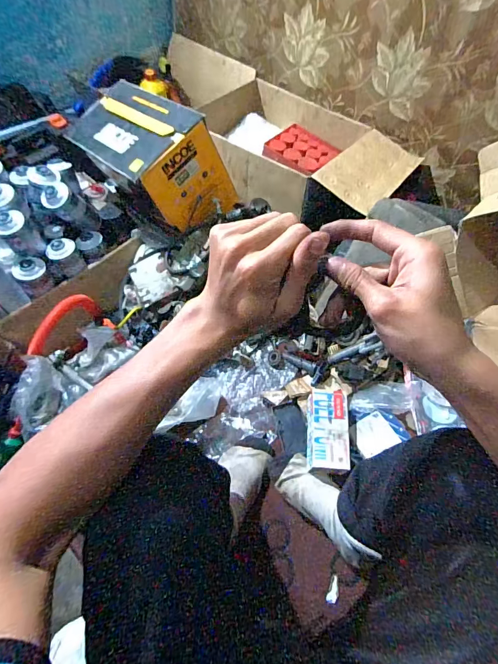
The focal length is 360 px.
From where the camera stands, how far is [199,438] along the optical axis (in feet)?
2.489

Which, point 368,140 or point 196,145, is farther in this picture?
point 368,140

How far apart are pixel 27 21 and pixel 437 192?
1.194 m

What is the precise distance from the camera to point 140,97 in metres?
0.775

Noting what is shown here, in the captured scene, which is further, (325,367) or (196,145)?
(325,367)

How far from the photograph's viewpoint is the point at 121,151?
0.734 meters

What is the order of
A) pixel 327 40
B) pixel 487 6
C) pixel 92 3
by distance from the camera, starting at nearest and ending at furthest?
pixel 487 6 < pixel 327 40 < pixel 92 3

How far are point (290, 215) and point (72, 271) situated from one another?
0.725 meters

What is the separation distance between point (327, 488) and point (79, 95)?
1.326 meters

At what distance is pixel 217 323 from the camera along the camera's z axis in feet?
0.936

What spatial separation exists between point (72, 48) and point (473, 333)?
1360 millimetres

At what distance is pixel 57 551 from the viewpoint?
0.263m

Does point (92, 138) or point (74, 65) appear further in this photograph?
point (74, 65)

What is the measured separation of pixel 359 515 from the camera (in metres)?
0.549

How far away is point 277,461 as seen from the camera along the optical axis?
729 millimetres

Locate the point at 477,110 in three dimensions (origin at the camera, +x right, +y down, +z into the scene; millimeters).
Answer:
(520, -502, 772)

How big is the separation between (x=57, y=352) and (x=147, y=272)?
25.4 centimetres

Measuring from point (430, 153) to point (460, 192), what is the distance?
0.419 ft

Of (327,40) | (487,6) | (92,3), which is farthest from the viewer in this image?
(92,3)

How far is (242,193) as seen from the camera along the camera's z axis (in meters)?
0.930

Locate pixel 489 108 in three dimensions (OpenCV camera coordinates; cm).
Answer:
(53.6, -49.6, 75.5)

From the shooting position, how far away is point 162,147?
2.304 feet

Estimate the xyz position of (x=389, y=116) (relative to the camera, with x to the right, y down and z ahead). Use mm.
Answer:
(370, -564, 907)
